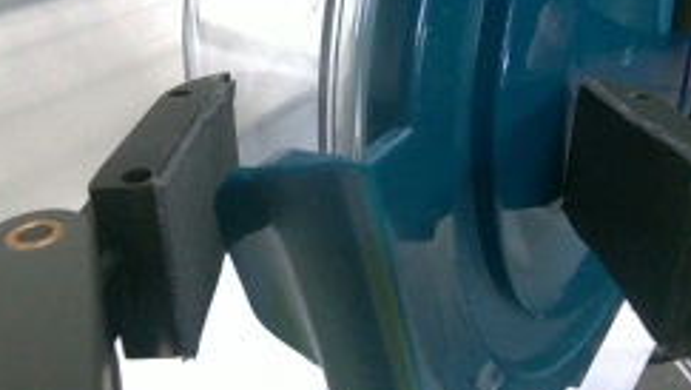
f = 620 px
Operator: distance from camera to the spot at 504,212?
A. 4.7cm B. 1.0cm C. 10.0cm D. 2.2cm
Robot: C
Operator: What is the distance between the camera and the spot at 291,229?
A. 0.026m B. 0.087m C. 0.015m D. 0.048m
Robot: B
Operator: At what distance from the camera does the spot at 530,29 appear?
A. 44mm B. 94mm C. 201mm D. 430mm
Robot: B
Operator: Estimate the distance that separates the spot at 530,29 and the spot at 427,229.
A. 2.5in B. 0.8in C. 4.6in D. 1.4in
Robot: D
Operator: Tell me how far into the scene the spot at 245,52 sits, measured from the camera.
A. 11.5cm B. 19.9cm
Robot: A
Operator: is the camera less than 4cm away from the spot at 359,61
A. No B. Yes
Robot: A
